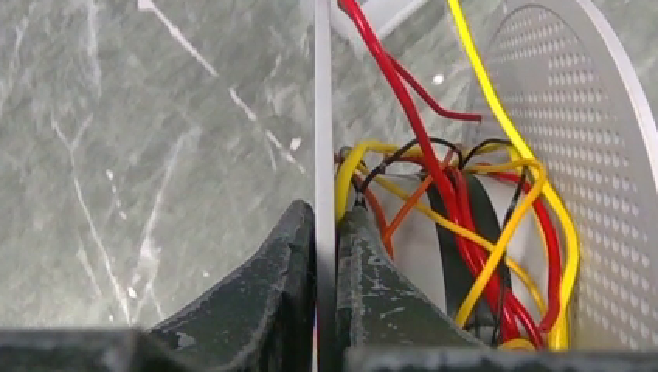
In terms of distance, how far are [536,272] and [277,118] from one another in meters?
0.331

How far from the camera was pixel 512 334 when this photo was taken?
0.525 ft

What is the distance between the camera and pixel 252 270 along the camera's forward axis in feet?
0.343

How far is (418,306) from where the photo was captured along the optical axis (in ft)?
0.296

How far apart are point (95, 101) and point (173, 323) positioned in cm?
43.1

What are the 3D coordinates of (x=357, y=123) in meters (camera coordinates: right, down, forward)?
(0.021, -0.045, 0.472)

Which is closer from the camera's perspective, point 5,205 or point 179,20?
point 5,205

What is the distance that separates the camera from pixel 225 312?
0.289 feet

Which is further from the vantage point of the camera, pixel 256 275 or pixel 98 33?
pixel 98 33

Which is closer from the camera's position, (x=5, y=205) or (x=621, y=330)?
(x=621, y=330)

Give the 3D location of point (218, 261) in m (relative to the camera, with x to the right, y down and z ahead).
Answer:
(-0.073, 0.049, 0.451)

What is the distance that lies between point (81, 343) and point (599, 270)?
130 millimetres

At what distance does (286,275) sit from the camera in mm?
102

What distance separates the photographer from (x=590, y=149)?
0.150m

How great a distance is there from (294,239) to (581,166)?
0.250 feet

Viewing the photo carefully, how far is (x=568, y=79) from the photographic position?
162mm

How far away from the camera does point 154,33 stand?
49.7 cm

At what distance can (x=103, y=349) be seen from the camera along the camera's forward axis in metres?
0.036

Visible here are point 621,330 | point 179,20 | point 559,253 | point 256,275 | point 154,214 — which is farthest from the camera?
point 179,20

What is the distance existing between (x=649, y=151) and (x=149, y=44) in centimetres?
42.8

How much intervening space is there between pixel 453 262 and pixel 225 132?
0.324 metres

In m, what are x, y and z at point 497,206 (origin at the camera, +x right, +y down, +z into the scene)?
(0.045, 0.005, 0.179)

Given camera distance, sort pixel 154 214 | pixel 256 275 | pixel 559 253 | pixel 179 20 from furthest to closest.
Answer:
pixel 179 20
pixel 154 214
pixel 559 253
pixel 256 275
